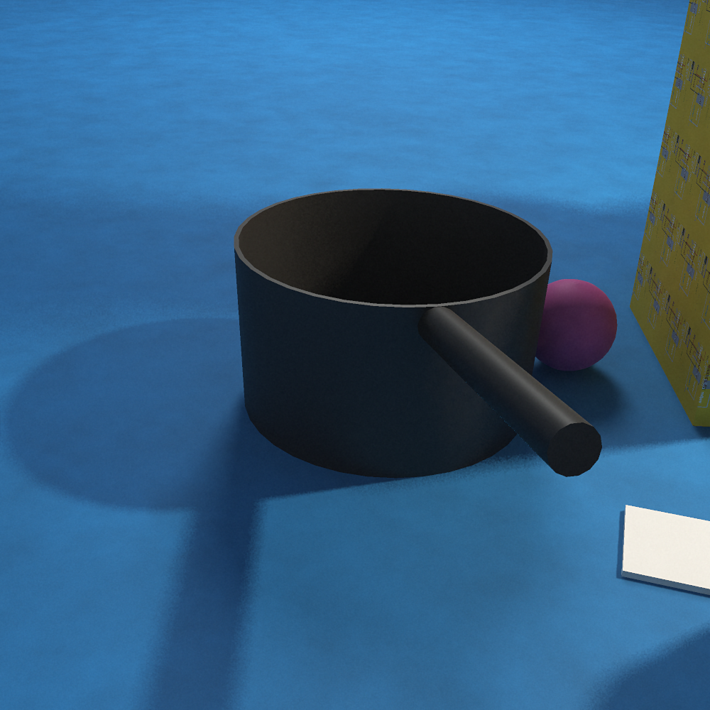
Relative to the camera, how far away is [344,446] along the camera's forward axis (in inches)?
20.75

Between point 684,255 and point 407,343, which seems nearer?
point 407,343

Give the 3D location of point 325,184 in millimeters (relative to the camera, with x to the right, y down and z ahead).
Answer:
(-34, -195, 1019)

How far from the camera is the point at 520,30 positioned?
80.26 inches

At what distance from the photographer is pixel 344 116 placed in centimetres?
130.1

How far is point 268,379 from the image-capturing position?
539 mm

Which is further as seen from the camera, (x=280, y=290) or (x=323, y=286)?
(x=323, y=286)

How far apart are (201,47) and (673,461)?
1.450 m

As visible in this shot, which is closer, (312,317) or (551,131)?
(312,317)

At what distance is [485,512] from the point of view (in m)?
0.507

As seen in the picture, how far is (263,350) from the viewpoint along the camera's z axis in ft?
1.750

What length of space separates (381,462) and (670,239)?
29.1 centimetres

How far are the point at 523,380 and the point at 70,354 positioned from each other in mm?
401

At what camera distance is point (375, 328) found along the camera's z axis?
1.586ft

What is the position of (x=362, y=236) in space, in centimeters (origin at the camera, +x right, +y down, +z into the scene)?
(0.6, -8.8, 66.3)

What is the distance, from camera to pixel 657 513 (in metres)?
0.505

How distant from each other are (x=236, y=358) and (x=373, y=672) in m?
0.306
